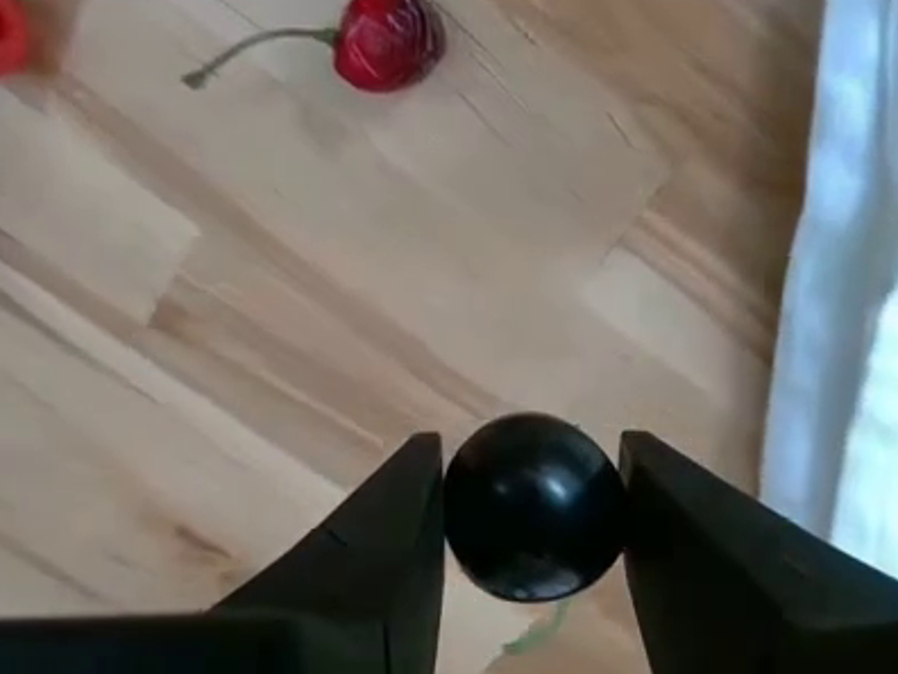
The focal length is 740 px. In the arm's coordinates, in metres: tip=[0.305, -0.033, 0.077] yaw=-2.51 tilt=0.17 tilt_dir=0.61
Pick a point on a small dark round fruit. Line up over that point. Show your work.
Small dark round fruit: pixel (534, 482)
Going straight down, the gripper lands at: (542, 463)
Error right in the image: about 0.000 m
Error up in the image: about 0.006 m (measured parallel to the ground, though from here the point appears below the landing spot)
Image right, in the arm's axes = (cos(yaw), sin(yaw)) = (cos(-2.51), sin(-2.51)) = (-0.807, -0.590)
Image up, in the arm's axes = (-sin(yaw), cos(yaw)) = (0.590, -0.807)
Move = error right * image right + error up * image up = 0.000 * (-0.807, -0.590) + 0.006 * (0.590, -0.807) = (0.004, -0.005) m
New position = tip + move = (0.305, -0.033) + (0.004, -0.005) = (0.309, -0.038) m
Length of the move = sqrt(0.004^2 + (-0.005)^2) = 0.006 m
Already lined up (within 0.02 m)? 0.006 < 0.02, so yes
